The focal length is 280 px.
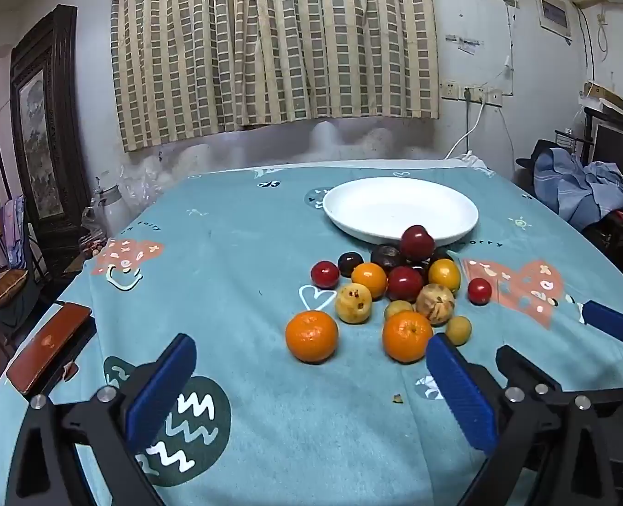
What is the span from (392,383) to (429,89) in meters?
1.110

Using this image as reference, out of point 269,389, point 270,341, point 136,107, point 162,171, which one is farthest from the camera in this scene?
point 162,171

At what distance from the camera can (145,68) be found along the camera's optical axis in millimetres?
883

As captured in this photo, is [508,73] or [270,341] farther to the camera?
[508,73]

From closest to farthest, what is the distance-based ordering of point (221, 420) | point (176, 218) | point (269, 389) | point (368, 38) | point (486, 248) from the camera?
point (221, 420) → point (269, 389) → point (486, 248) → point (176, 218) → point (368, 38)

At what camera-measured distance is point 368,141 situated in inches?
45.88

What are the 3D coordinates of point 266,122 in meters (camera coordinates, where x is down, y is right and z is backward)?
(-0.502, -0.173, -0.998)

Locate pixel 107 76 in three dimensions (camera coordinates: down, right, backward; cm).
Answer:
(-91.6, -105.4, -95.4)

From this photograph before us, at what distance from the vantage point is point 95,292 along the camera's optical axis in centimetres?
30.1

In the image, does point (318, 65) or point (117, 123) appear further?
point (117, 123)

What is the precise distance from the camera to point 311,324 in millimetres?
228

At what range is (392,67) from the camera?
86.0 centimetres

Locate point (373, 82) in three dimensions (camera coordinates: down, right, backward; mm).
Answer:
(-692, 250, -975)

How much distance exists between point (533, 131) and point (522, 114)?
0.115 meters

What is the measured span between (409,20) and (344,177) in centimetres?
82.5

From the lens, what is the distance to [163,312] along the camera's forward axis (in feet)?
0.955

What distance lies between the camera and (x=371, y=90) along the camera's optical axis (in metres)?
0.997

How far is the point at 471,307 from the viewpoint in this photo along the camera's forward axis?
26.5 centimetres

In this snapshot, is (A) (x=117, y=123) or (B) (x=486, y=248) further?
(A) (x=117, y=123)

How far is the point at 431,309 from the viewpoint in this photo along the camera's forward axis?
244 millimetres

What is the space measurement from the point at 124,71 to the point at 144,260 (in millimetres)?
1188

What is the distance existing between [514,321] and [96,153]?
5.924 ft

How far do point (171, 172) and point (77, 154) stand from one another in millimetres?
607
